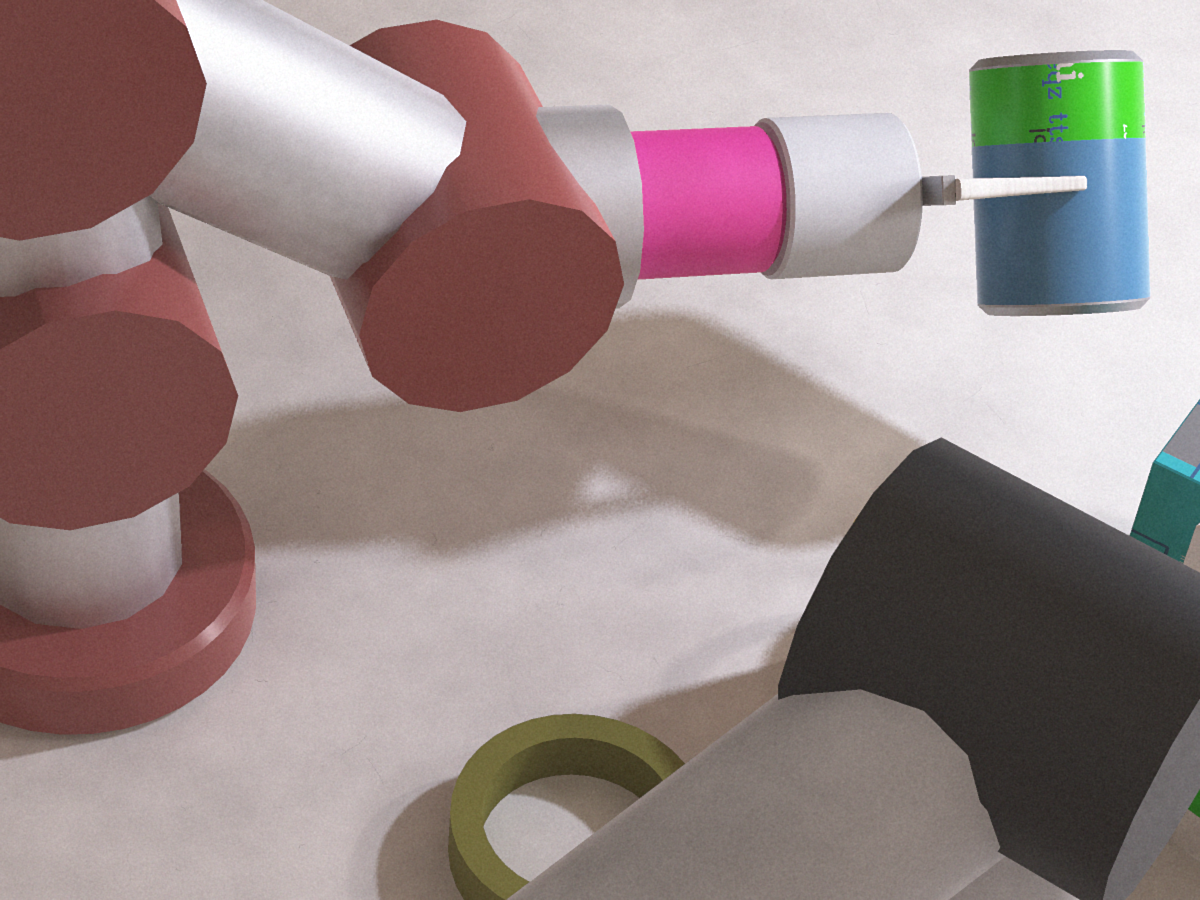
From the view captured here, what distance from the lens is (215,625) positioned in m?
1.07

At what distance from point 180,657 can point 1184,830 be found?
1.344 ft

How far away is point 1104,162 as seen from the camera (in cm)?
110.5

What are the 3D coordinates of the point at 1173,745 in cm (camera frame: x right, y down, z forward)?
(12.0, 6.2, 55.0)

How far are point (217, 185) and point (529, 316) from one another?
0.499 ft

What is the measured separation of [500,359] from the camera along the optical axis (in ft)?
3.45

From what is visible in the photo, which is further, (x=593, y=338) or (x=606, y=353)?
(x=606, y=353)

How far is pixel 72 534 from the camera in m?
1.02

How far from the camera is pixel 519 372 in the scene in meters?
1.06

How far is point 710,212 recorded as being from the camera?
42.00 inches

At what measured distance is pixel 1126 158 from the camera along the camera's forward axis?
1111 millimetres

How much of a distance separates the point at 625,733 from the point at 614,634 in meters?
0.08

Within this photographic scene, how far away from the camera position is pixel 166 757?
1.06m

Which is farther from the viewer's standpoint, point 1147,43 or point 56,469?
point 1147,43

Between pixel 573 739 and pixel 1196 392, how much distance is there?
1.276 ft

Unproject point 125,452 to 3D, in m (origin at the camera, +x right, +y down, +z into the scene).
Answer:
(-0.176, 0.001, 0.977)

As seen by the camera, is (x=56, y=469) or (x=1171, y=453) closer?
(x=56, y=469)

